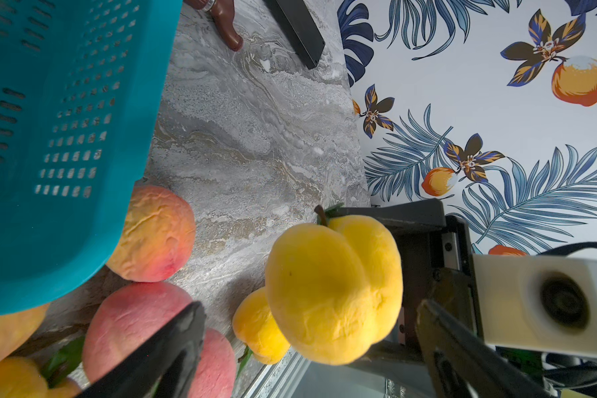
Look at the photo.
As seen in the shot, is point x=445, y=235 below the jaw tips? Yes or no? No
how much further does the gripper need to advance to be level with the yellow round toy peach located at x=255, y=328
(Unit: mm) About 99 millimetres
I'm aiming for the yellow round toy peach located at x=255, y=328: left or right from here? Left
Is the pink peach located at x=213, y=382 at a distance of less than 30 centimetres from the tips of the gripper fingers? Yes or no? Yes
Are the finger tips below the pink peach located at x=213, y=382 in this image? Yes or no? No
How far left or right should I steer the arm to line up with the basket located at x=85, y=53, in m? Left by 0.171 metres
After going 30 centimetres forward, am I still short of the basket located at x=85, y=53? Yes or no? No
